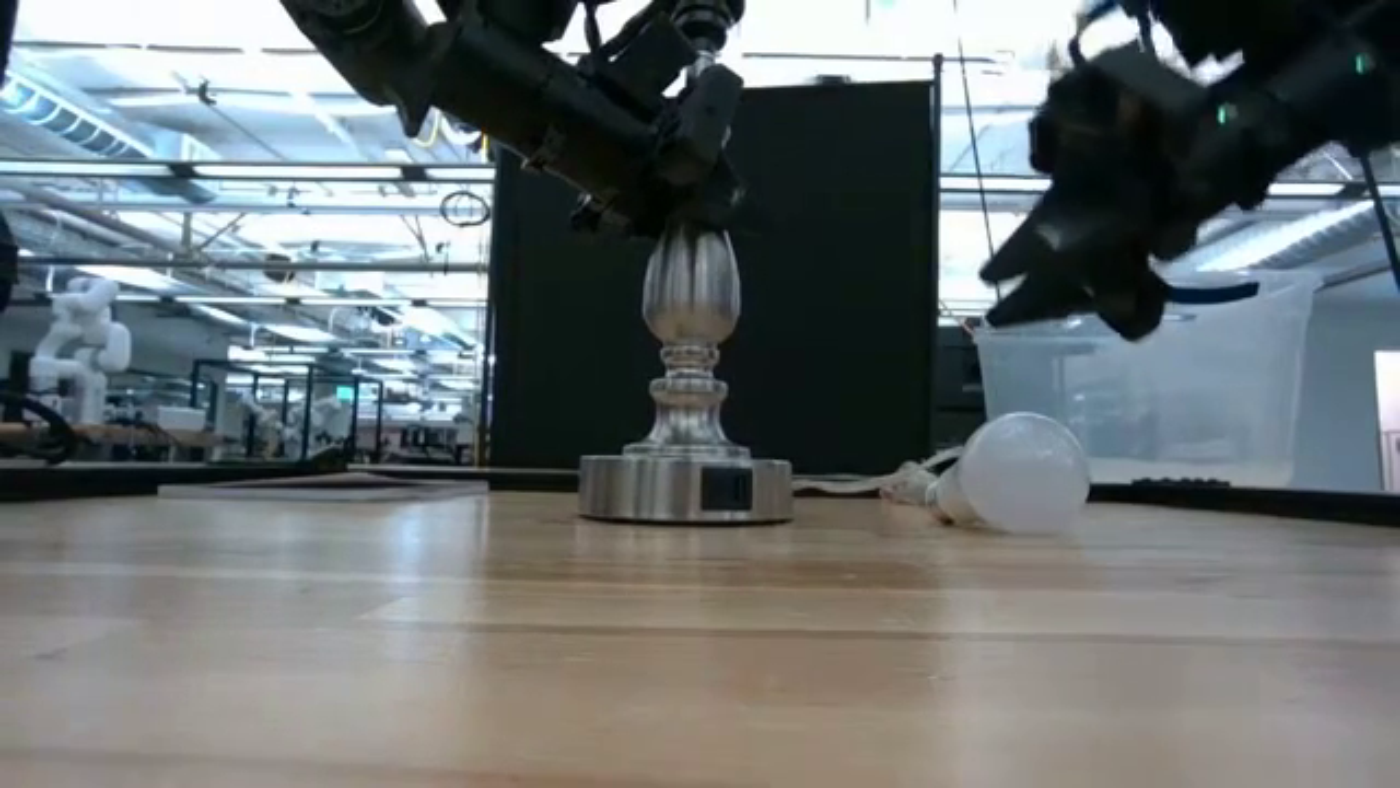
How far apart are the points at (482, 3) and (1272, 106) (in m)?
0.402
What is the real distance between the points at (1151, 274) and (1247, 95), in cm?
10.0
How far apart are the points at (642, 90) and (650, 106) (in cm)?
0.9
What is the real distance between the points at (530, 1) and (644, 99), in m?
0.076
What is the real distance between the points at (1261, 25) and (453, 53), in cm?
39.4
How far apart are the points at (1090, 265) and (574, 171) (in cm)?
29.3
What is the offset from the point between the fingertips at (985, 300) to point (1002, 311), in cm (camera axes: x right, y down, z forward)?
1.5, 0.5, 1.2
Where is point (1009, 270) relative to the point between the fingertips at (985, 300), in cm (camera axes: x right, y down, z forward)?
0.2, -1.2, -2.5
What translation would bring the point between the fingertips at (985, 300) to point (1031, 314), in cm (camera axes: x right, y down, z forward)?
2.7, 0.6, 0.6
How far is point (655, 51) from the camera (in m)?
0.405
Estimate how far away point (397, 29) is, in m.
0.368
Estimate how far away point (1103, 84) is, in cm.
31.1
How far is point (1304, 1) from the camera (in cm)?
35.0
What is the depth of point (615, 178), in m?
0.396
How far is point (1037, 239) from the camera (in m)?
0.357
